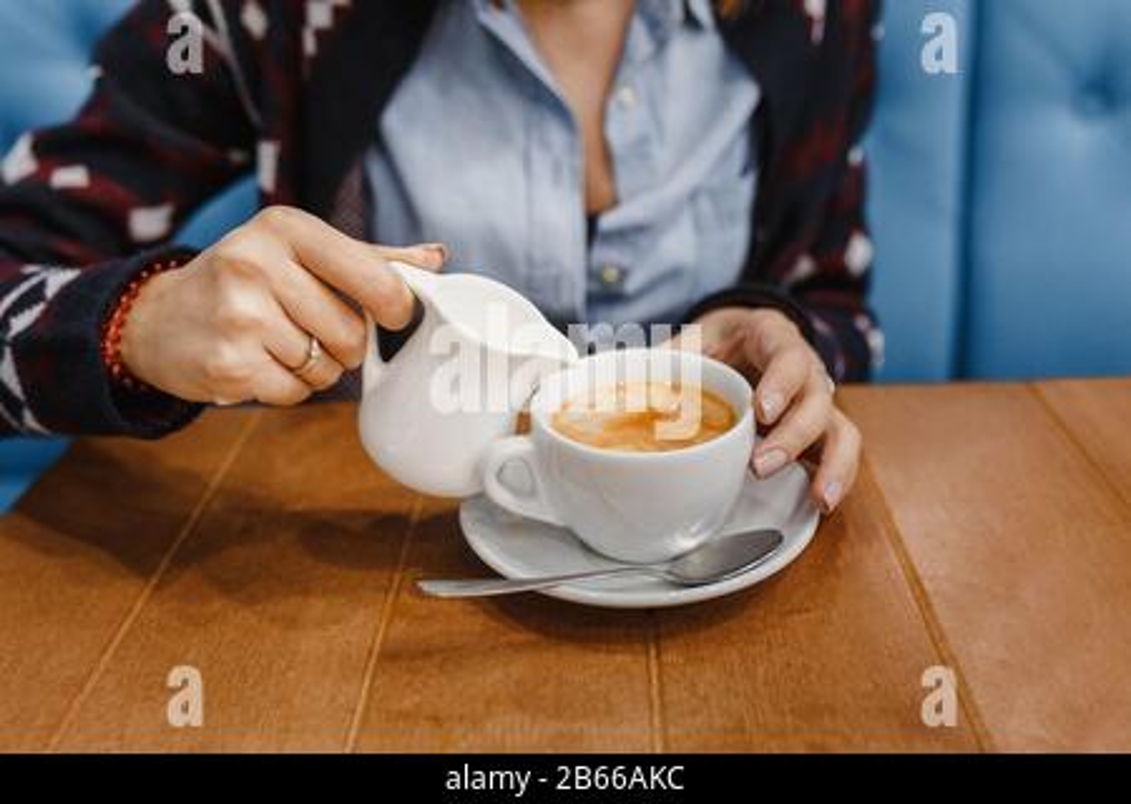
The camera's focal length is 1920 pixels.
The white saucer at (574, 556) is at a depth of 788 mm.
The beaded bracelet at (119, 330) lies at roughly 836 mm from the camera.
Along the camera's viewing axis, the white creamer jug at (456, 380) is 755 mm out.
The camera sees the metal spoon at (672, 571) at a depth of 764 mm.
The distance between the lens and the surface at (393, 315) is 752 mm.
